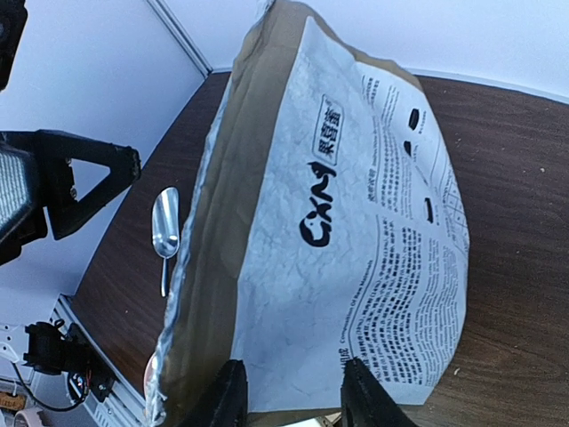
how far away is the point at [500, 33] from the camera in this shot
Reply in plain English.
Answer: The point at [500, 33] appears at a camera distance of 34.5 cm.
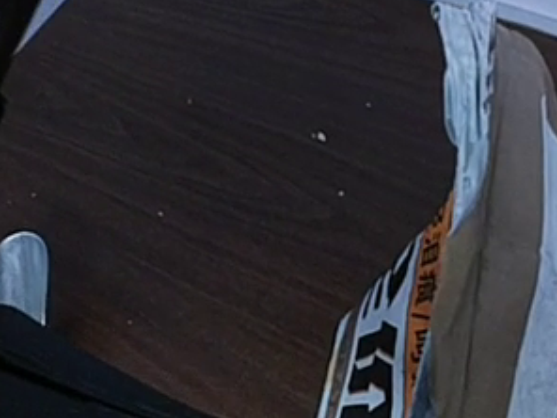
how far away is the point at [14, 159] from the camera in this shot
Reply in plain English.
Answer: The point at [14, 159] appears at a camera distance of 57.2 cm.
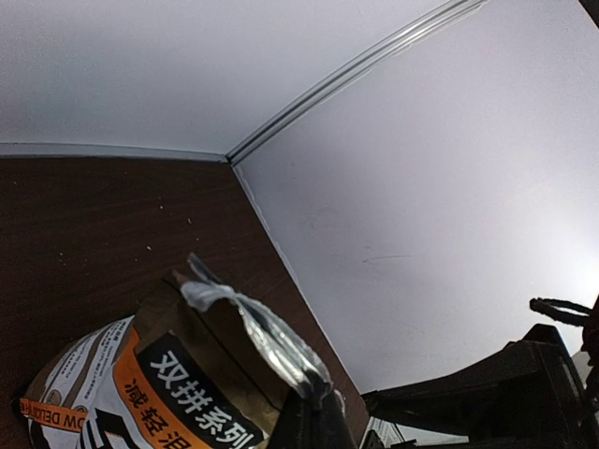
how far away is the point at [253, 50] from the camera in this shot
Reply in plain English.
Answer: The point at [253, 50] appears at a camera distance of 44.7 cm.
